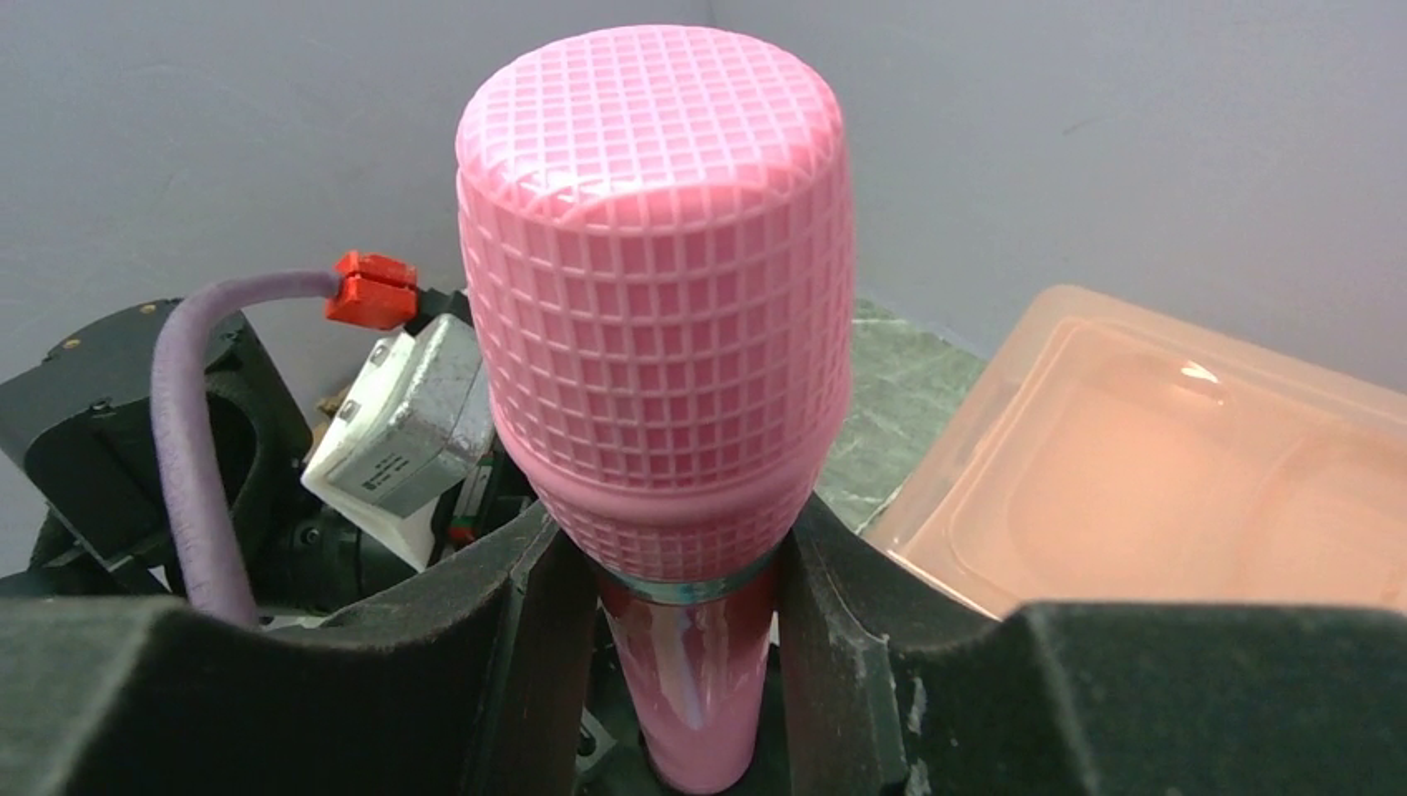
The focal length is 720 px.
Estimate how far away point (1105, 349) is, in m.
0.323
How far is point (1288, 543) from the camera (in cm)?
26.3
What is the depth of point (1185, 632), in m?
0.033
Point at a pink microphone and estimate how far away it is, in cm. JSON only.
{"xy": [657, 299], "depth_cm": 6.2}
